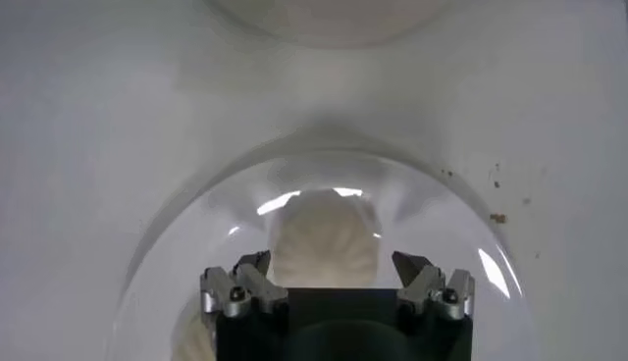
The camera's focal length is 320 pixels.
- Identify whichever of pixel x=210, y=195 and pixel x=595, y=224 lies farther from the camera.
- Pixel x=595, y=224 sits farther back.
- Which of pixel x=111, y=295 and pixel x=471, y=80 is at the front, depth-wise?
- Pixel x=111, y=295 is closer to the camera.
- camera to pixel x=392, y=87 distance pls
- It's roughly 28.7 centimetres from the lens.
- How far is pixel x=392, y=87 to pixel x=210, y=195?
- Approximately 18.1 centimetres.
